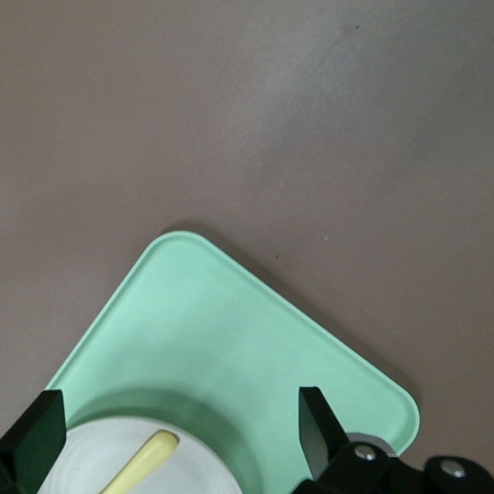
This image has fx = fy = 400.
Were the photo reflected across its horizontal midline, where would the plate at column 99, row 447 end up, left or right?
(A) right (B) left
(B) left
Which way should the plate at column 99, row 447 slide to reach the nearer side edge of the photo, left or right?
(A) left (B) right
(A) left
